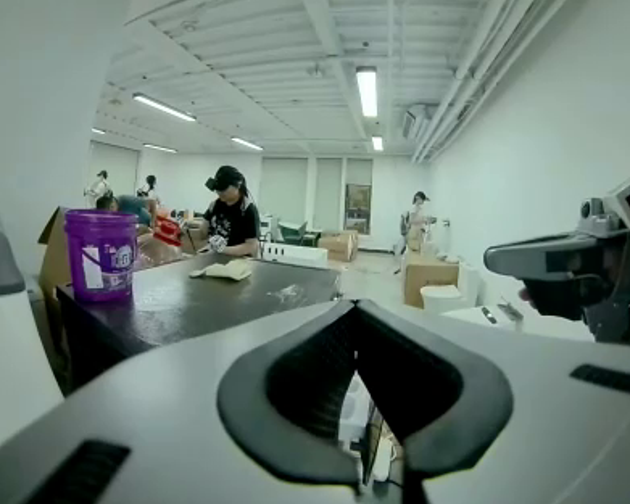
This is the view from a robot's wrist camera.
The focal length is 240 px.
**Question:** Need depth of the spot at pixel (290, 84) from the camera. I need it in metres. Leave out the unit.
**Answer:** 2.71

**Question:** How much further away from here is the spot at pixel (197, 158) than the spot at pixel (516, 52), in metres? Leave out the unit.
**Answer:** 3.77

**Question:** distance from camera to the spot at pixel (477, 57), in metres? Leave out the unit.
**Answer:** 1.29

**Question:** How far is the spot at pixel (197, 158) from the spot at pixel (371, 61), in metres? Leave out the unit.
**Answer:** 4.16

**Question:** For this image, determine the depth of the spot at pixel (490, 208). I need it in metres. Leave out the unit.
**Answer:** 2.14

